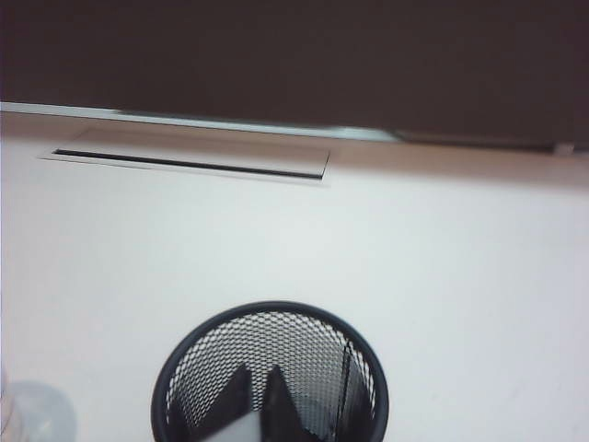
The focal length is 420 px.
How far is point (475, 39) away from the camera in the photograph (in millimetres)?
536

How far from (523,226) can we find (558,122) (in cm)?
25.8

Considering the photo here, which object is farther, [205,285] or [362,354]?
[205,285]

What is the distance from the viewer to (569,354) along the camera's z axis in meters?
0.282

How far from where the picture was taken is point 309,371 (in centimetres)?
18.7

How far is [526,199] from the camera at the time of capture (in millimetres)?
449

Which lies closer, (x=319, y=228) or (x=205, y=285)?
(x=205, y=285)

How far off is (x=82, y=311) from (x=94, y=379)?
6.9cm

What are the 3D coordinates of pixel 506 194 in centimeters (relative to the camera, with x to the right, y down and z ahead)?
(22.6, -2.7, 45.9)

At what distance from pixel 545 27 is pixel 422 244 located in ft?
1.132

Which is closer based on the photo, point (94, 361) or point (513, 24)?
point (94, 361)

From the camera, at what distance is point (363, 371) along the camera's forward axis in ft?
0.533

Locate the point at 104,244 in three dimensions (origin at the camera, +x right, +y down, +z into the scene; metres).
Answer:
(-0.181, 0.023, 0.390)

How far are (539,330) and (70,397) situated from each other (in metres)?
0.316

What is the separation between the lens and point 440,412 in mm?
248

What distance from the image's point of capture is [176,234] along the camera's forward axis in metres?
0.403

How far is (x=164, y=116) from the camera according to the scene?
675mm

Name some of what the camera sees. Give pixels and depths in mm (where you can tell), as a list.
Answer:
- white straw [231, 431]
- holder [363, 369]: 163 mm
